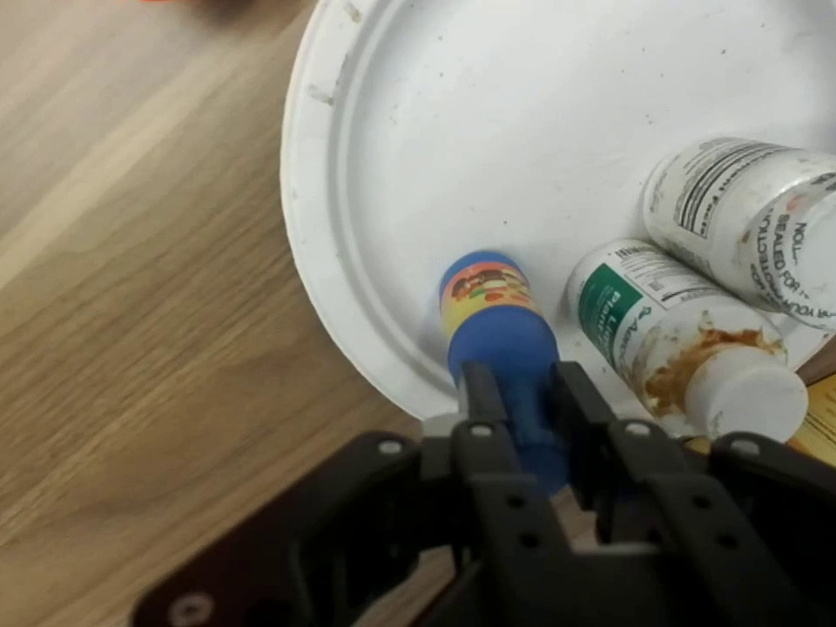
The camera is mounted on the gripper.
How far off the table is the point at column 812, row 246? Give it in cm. 8.5 cm.
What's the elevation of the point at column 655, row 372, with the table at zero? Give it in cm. 7.8 cm.
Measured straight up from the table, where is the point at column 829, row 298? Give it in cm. 8.7 cm.
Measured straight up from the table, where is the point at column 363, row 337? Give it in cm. 2.2 cm.
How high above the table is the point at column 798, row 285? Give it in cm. 8.5 cm.
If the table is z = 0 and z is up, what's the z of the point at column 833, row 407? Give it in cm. 1.9 cm.
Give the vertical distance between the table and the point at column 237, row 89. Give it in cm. 0.0 cm.
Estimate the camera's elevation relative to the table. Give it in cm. 23.2 cm.
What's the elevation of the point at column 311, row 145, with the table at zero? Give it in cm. 2.2 cm.
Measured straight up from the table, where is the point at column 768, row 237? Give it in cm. 7.9 cm.
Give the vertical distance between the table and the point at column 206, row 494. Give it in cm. 0.0 cm.
